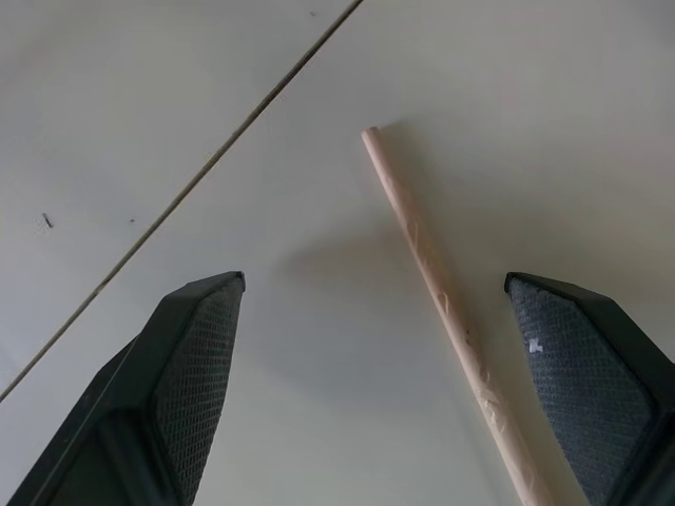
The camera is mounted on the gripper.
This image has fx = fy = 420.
Say the depth of the stick at (443,307). Give it in inches. Roughly is fine. Digits only.
Answer:
4
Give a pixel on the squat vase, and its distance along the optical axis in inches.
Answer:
Not in this picture
